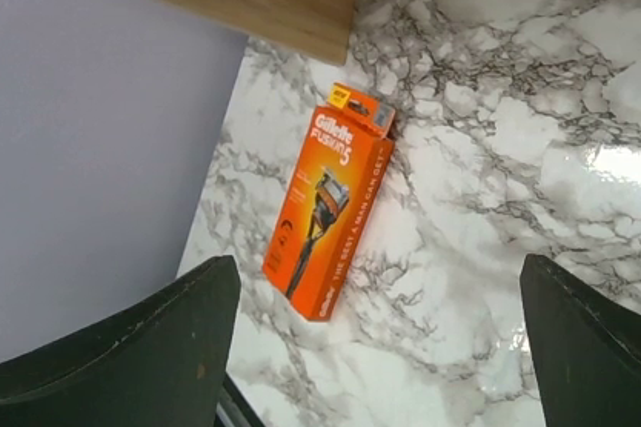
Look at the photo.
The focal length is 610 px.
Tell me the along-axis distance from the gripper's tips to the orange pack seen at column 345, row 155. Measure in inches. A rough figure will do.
11
